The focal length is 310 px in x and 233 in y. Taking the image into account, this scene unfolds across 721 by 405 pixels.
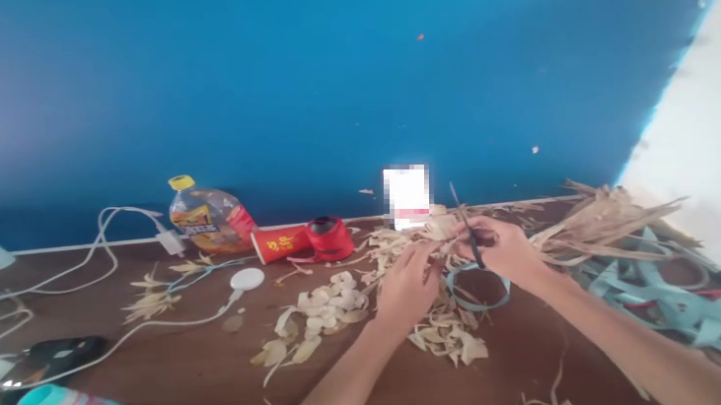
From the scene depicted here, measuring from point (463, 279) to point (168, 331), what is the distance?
42.5 cm

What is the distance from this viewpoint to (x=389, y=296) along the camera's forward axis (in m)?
0.382

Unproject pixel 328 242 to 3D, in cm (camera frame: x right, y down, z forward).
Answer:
(-4.8, 8.5, 51.2)

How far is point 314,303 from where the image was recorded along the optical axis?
0.459 metres

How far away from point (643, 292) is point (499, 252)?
8.48 inches

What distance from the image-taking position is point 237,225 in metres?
0.568

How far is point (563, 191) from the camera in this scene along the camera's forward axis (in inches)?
22.00

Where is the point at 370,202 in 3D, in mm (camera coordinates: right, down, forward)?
(21, 0, 602)

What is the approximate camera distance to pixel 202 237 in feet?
1.873

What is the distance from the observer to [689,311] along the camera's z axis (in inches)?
13.10

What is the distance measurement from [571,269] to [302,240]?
43.1cm

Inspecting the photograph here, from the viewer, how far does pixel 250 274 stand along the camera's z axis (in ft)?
1.760

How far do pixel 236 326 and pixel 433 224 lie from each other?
1.172ft

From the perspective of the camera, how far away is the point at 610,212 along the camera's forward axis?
0.421 m

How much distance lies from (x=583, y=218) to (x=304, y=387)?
0.455 metres

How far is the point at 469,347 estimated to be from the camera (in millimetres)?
361

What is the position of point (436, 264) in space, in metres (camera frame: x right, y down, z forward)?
(0.103, 0.110, 0.409)

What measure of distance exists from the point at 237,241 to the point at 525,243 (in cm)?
47.8
